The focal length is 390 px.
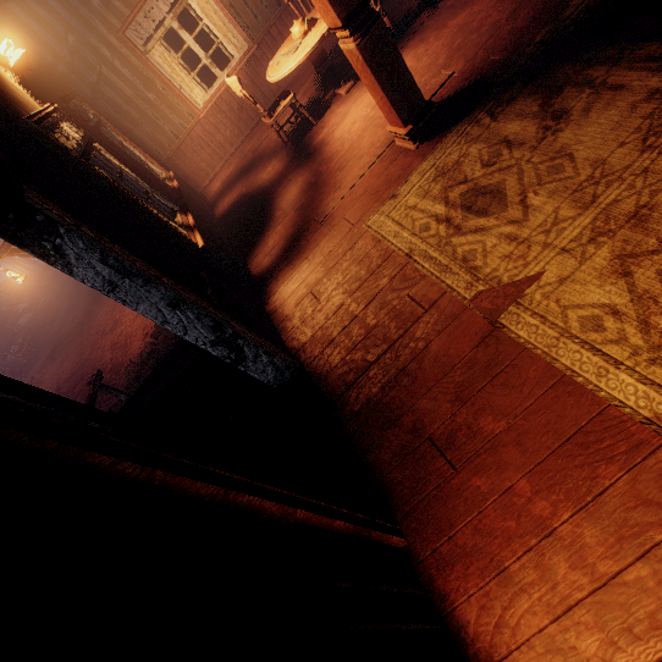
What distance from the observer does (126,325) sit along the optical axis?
1019cm

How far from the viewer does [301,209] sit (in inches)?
191

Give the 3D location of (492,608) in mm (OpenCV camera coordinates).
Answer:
(731, 1264, 1756)

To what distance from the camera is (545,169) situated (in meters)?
2.78

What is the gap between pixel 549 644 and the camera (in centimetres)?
159

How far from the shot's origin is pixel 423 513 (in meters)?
2.15

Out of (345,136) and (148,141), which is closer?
(345,136)

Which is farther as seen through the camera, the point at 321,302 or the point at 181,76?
the point at 181,76

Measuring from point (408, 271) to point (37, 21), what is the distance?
712cm

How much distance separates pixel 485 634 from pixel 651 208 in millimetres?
2312

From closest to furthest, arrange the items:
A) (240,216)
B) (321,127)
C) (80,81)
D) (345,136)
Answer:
(345,136), (321,127), (240,216), (80,81)

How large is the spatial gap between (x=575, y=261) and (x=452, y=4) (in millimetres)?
4377

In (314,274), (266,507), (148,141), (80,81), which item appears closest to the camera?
(266,507)

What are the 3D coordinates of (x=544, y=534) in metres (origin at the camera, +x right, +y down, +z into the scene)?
(0.97, 0.93, 1.78)

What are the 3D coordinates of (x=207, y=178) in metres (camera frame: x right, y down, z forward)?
(-2.53, -3.07, 7.95)

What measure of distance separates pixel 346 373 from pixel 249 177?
15.7 feet

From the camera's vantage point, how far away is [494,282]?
258 centimetres

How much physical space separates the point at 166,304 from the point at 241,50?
6.59 m

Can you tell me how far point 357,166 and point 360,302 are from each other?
1.93 m

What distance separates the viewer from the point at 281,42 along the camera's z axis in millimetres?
7310

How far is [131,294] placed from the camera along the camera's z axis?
2.48 meters

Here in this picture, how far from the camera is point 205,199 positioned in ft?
24.8

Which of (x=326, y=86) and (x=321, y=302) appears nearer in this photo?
(x=321, y=302)
